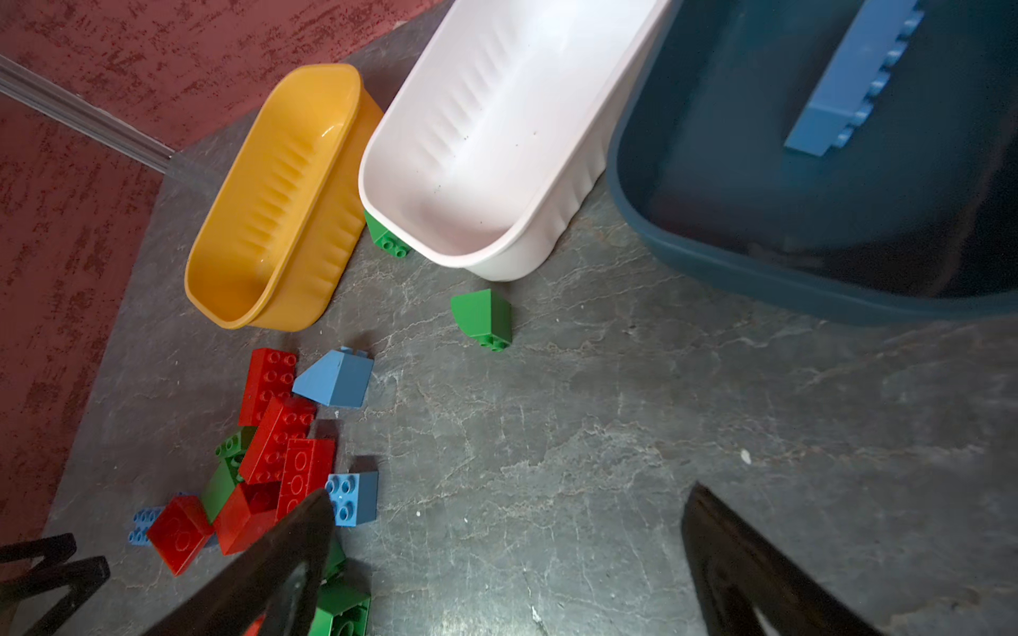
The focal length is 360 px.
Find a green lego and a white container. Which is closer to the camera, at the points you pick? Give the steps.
Green lego: pixel (482, 312), depth ≈ 23.1 cm
White container: pixel (485, 153), depth ≈ 30.4 cm
Depths: 23.1 < 30.4
Closer: green lego
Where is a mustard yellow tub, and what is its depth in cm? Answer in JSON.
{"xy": [298, 241], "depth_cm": 29.3}
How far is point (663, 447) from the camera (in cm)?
19.4
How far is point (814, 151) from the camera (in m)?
0.191
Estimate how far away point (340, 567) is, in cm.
26.4
